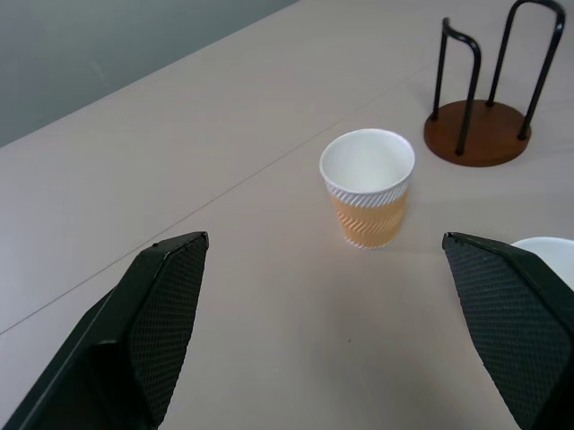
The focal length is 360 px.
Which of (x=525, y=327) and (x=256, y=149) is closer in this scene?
(x=525, y=327)

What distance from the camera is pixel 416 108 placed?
42.7 centimetres

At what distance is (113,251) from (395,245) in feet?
1.009

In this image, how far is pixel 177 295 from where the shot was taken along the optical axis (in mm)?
78

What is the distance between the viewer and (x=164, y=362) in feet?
0.233

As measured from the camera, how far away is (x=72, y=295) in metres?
0.377

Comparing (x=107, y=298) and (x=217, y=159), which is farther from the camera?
(x=217, y=159)

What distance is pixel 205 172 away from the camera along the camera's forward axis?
448 mm

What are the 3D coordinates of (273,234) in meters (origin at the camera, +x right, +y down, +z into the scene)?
(-0.014, 0.018, 0.359)

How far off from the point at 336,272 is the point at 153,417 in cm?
25.8

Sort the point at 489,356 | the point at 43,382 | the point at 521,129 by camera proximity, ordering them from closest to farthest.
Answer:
the point at 43,382
the point at 489,356
the point at 521,129

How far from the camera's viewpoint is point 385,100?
45.2cm

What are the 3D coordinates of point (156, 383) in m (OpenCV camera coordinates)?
(-0.025, 0.032, 0.068)

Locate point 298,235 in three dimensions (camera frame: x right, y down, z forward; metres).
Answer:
(0.011, 0.018, 0.350)

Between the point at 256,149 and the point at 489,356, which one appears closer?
the point at 489,356

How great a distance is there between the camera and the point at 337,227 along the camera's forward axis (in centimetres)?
34.5

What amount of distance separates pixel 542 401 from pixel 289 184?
13.54 inches

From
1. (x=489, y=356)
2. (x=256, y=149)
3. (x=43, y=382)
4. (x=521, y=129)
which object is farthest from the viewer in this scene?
(x=256, y=149)

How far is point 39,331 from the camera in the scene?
357 mm

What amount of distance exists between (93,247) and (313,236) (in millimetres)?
265

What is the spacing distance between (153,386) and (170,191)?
0.399 m

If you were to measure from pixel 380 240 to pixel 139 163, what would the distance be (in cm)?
36.1

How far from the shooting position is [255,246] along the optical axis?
1.162 feet
